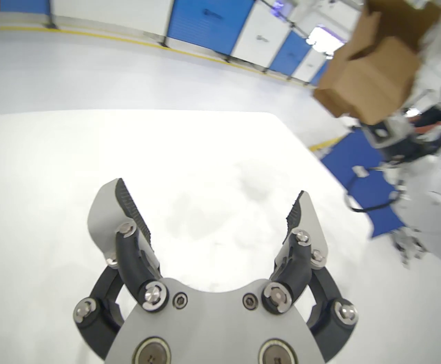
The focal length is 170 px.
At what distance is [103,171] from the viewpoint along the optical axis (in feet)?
0.864

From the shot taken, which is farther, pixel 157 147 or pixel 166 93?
pixel 166 93

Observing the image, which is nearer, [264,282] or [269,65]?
[264,282]

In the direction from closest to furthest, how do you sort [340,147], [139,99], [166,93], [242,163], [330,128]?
[242,163]
[340,147]
[139,99]
[166,93]
[330,128]

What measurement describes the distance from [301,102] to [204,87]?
9.688 ft

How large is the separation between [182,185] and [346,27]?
24.103 feet

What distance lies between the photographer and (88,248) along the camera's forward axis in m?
0.200

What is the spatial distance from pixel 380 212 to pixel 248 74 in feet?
11.919

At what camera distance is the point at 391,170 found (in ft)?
0.844

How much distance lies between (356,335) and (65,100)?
286.6 cm

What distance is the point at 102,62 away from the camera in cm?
154.7

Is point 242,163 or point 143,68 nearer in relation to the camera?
point 242,163

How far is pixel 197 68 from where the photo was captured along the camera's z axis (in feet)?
8.140

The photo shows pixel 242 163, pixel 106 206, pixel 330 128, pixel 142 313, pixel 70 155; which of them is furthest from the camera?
pixel 330 128

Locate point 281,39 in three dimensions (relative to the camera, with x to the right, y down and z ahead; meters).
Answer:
(1.477, -3.260, 3.451)

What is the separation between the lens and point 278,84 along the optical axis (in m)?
4.069

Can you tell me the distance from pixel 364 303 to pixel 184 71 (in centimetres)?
331.6

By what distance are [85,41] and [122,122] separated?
2278 mm

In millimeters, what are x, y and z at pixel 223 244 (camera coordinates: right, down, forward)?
(15, 100, 282)

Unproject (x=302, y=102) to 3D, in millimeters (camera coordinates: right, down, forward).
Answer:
(2159, -2070, 3969)

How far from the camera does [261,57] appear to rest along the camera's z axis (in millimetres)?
3612

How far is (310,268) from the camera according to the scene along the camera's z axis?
2.86 inches

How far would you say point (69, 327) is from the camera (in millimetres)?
153
